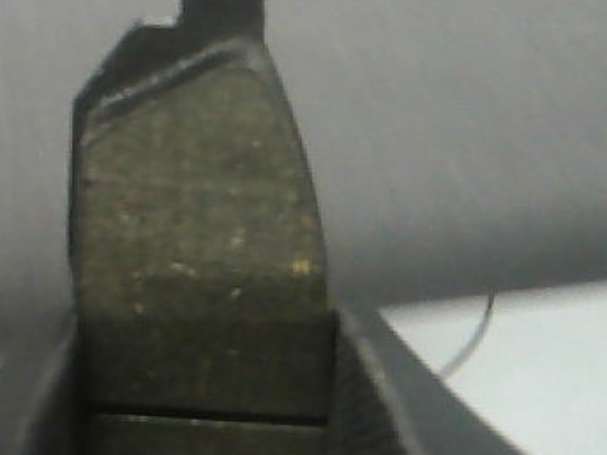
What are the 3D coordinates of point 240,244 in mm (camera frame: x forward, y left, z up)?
(116, 8, -2)

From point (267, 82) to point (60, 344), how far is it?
0.04 m

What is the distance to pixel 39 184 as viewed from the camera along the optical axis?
0.39 metres

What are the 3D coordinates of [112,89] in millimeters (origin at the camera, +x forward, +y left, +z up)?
(114, 26, 18)

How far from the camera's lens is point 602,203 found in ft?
1.61

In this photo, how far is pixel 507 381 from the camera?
1.39 meters

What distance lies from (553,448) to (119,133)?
4.632 feet

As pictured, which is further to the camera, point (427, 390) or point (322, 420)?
point (322, 420)

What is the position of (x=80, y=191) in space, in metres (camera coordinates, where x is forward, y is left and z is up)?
(0.113, 0.029, 0.005)

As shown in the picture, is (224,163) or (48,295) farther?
(48,295)

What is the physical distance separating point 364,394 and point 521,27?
48.1cm

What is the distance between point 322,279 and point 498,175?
0.37 metres

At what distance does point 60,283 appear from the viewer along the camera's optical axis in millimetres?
380

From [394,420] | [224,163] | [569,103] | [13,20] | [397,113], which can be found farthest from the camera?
[569,103]

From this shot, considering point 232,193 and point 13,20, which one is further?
point 13,20

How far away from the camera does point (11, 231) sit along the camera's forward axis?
375mm

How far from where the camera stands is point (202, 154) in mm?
115

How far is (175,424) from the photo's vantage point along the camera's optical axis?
12.0 cm

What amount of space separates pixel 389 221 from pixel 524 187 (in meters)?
0.08

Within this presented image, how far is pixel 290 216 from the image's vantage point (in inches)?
4.60

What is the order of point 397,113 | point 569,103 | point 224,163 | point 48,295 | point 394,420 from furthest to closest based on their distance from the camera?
point 569,103 → point 397,113 → point 48,295 → point 224,163 → point 394,420

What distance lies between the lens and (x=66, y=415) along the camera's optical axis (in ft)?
0.35
